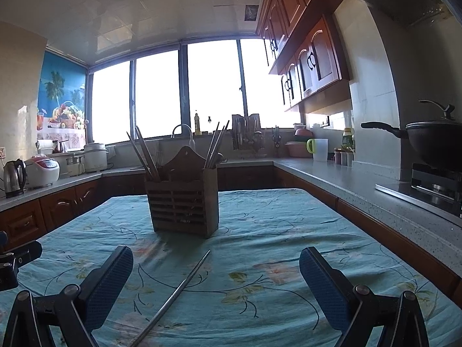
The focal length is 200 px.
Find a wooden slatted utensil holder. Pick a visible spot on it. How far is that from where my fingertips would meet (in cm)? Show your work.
Where the fingertips would meet: at (216, 244), depth ≈ 12.9 cm
Wooden slatted utensil holder: at (182, 201), depth ≈ 39.9 cm
Ahead = object depth - fingertip depth = 39.9 - 12.9 = 27.0 cm
Right of the fingertips ≈ -6.6 cm
Down from the fingertips ≈ -1.2 cm
Total distance = √(ahead² + right² + down²) = √(27.0² + (-6.6)² + (-1.2)²) = 27.8 cm
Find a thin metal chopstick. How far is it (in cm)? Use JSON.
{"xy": [133, 343], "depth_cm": 14.3}
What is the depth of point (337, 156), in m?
1.02
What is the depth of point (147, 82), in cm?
206.9
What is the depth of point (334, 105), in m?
1.30
